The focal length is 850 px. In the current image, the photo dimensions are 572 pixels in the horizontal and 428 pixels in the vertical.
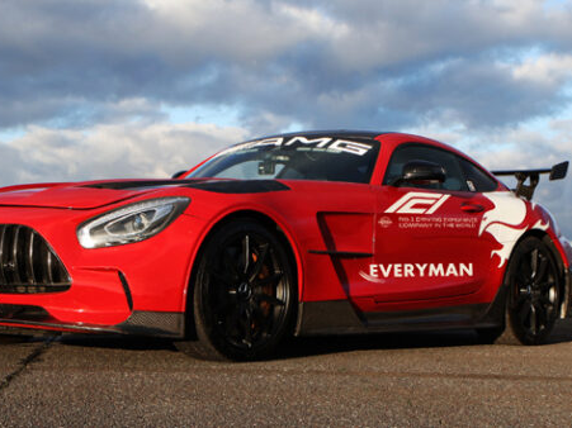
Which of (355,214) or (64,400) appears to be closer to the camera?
(64,400)

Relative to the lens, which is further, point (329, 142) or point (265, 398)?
point (329, 142)

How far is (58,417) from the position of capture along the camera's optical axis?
3.01 meters

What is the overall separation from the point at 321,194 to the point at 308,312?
2.35 feet

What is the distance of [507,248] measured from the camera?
6.24 m

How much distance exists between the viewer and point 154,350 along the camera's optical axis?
4969mm

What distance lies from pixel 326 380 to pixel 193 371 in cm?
65

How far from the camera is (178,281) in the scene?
4208 mm

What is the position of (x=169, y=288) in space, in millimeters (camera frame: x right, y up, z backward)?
(-577, -367, -4199)

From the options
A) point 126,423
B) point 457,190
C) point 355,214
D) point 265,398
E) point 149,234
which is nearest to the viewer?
point 126,423

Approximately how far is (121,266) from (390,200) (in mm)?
1964

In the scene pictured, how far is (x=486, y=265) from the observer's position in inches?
239

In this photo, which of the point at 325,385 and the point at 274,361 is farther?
the point at 274,361

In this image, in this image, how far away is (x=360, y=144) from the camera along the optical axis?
583 cm

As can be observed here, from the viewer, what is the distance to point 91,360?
4470 mm

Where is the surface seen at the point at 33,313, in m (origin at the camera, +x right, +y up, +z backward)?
(-1.28, -0.51, -4.28)

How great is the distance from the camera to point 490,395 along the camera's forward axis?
149 inches

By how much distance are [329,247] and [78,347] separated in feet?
5.30

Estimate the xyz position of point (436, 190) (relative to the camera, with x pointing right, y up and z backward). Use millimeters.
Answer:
(1032, 161, -5883)

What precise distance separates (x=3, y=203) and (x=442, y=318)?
289cm

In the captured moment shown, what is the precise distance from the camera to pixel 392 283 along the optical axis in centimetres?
533

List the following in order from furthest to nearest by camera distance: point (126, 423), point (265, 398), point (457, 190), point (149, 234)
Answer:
point (457, 190) > point (149, 234) > point (265, 398) > point (126, 423)

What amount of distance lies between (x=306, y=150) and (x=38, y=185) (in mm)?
1773
